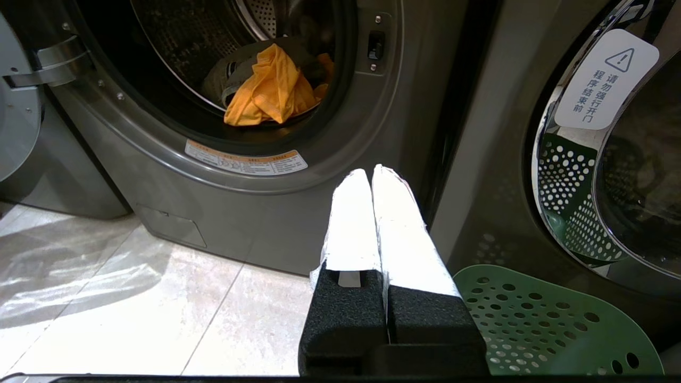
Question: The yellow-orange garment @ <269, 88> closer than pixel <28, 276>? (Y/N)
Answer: Y

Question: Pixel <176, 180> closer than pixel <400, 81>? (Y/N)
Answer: N

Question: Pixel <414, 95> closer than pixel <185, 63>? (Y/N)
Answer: Y

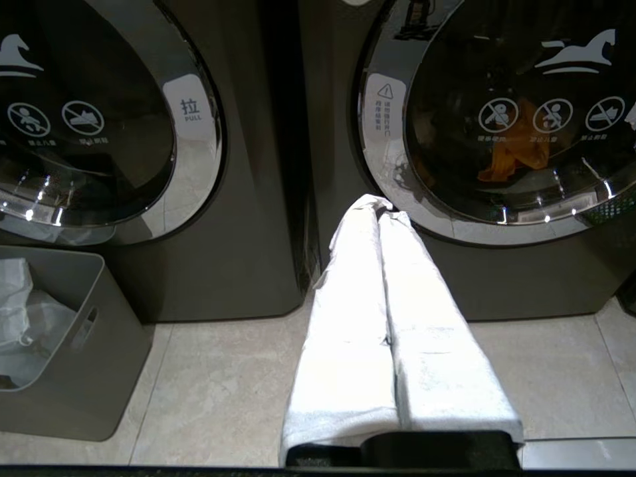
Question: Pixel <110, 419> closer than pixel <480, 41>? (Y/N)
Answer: N

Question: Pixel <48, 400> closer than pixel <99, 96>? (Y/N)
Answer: N

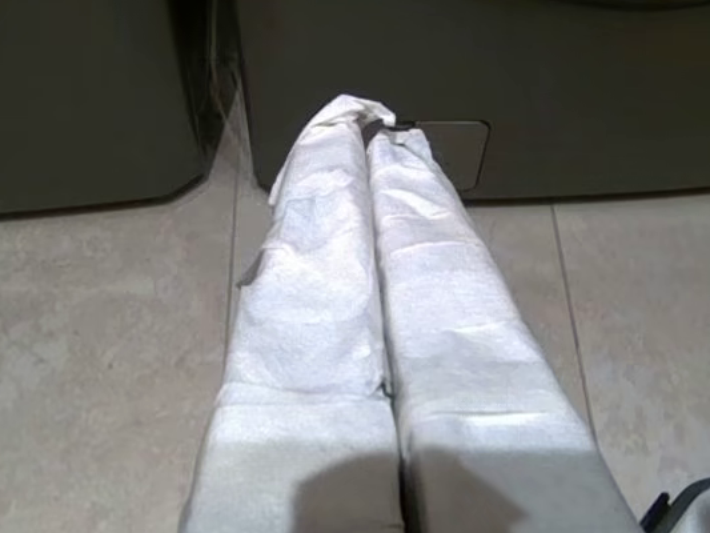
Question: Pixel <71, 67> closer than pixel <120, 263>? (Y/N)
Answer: Y

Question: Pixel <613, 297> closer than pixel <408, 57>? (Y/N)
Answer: N

